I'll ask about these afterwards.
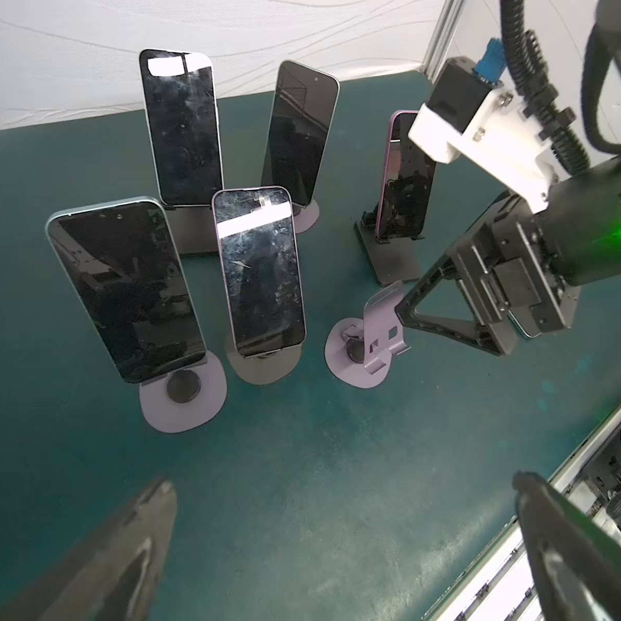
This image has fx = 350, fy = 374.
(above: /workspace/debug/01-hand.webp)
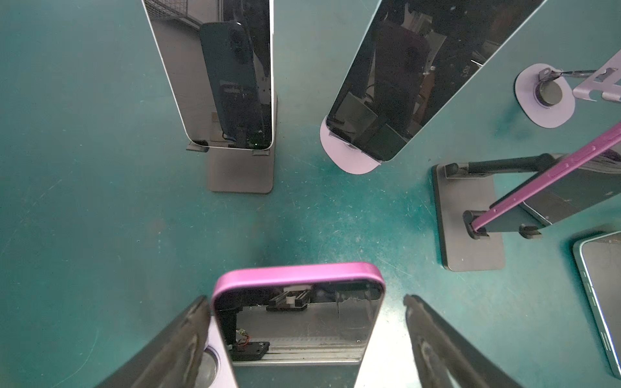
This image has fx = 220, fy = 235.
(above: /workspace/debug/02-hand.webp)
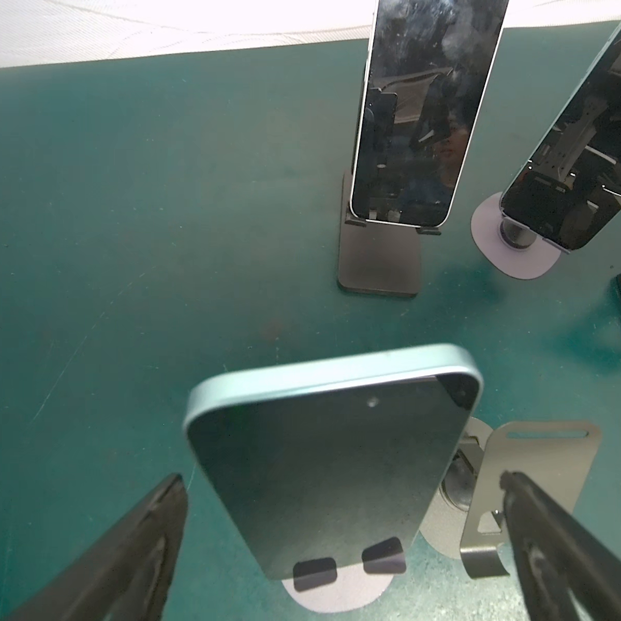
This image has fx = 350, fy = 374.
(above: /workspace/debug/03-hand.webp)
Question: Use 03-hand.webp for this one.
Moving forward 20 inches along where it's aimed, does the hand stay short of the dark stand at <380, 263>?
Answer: No.

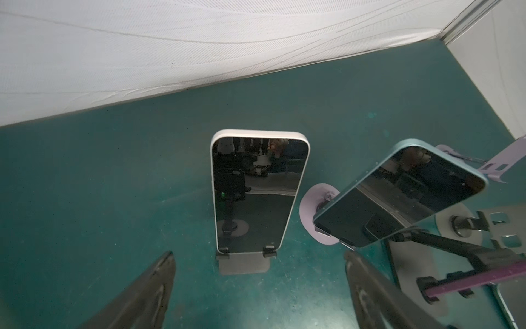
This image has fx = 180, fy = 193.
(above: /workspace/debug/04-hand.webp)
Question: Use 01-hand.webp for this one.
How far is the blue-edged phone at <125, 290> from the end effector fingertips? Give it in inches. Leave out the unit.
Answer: 9.5

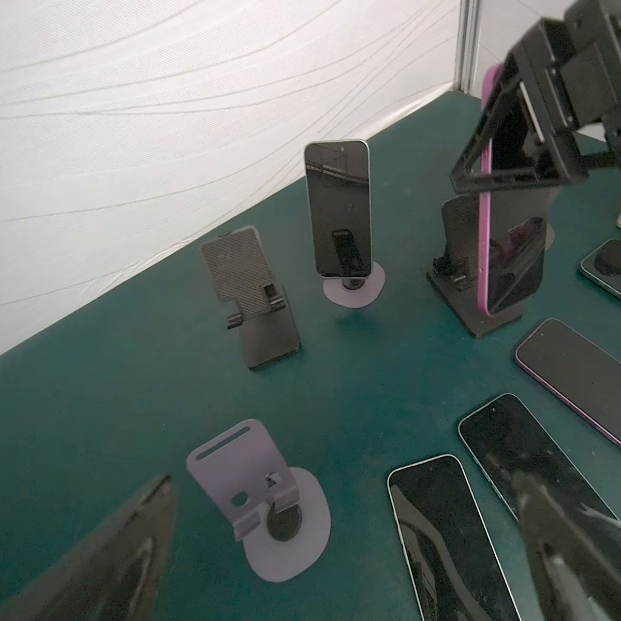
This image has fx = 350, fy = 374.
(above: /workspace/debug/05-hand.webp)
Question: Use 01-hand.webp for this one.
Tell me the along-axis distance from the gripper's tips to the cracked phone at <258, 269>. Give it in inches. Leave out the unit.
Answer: 9.6

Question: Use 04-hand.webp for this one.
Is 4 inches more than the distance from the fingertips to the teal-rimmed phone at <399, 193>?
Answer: No.

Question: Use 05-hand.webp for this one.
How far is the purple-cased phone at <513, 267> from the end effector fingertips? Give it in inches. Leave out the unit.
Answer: 8.1

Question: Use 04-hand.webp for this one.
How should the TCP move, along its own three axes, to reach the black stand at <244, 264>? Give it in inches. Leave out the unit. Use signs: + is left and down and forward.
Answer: (0.7, 5.8, 4.0)

